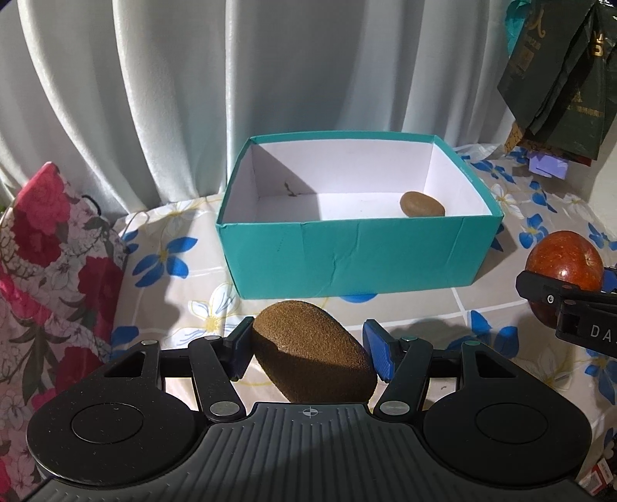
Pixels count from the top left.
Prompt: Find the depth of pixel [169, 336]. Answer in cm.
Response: 28.8cm

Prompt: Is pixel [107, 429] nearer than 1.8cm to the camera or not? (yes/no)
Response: No

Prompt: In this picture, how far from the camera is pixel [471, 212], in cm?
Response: 31.5cm

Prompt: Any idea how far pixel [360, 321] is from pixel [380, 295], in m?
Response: 0.042m

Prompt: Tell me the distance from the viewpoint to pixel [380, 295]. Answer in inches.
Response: 12.6in

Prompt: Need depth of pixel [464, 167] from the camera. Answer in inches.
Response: 12.6in

